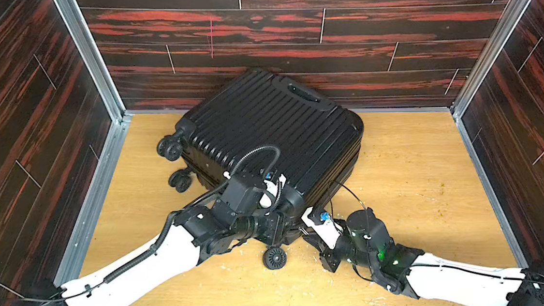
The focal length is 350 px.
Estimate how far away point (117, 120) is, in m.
1.256
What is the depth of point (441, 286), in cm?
56.3
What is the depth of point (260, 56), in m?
1.063
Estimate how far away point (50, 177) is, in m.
0.901
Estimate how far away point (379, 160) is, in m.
1.101
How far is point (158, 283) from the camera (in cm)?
51.4
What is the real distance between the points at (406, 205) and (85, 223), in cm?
90.7
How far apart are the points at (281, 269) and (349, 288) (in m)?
0.171
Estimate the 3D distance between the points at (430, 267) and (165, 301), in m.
0.597
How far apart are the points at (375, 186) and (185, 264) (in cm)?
69.1
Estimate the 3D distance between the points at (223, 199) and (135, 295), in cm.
20.0
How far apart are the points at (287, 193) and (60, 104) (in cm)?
64.4
